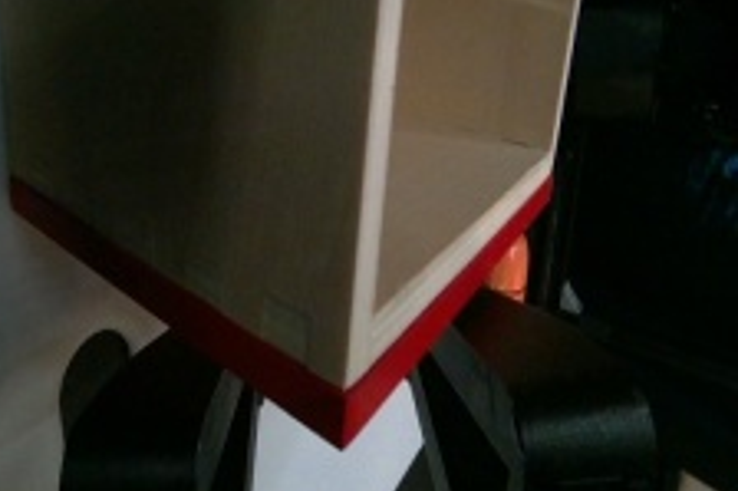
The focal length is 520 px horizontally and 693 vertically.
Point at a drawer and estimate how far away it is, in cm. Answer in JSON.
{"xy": [228, 60], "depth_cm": 6.6}
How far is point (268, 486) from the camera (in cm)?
22.6
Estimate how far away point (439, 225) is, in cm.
9.2
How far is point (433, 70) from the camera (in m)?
0.141
